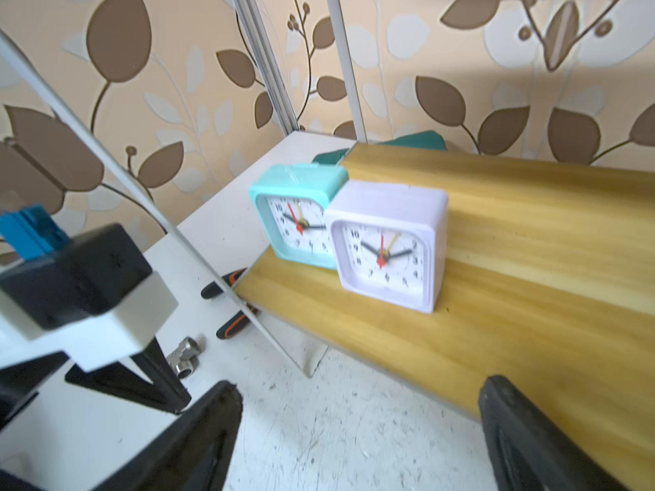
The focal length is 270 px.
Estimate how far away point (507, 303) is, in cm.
15.8
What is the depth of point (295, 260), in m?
0.21
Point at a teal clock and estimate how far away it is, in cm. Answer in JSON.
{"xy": [292, 193], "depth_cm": 16.5}
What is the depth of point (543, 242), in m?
0.18
